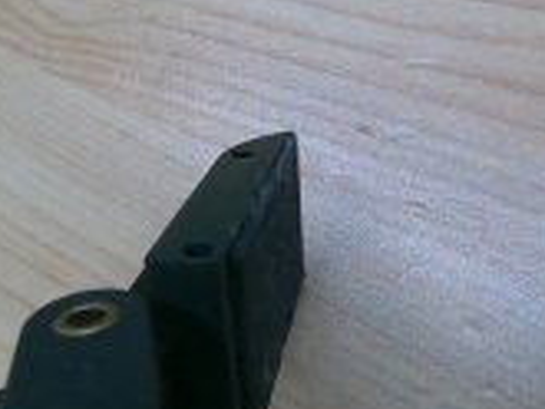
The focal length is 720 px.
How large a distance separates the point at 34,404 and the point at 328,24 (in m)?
0.092

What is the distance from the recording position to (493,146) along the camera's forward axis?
113mm

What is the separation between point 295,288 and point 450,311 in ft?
0.074

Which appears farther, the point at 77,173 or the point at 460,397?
the point at 77,173

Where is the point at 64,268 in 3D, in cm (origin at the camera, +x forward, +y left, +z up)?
(11.6, 3.0, -0.9)

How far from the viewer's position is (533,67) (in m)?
0.119

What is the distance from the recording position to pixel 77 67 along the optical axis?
0.439ft

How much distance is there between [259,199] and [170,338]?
0.053 ft

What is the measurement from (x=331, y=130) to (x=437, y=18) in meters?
0.030

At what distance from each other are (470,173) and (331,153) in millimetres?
23

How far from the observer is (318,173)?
0.381 ft

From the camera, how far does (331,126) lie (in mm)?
120

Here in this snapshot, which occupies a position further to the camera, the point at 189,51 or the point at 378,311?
the point at 189,51

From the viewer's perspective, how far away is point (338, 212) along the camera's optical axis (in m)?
0.113

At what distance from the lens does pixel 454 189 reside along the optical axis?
0.364 feet

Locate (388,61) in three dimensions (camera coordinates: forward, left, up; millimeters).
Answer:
(124, -20, 25)

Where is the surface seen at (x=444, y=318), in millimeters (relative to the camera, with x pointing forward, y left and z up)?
(102, -25, -16)

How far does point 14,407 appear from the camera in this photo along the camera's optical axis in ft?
0.182

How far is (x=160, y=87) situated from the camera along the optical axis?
0.423 ft

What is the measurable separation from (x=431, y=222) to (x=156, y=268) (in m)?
0.056

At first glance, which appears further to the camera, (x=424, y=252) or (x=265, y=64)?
(x=265, y=64)

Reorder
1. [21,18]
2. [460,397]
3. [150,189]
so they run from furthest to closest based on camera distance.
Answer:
1. [21,18]
2. [150,189]
3. [460,397]

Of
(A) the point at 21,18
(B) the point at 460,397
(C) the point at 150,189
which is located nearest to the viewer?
(B) the point at 460,397
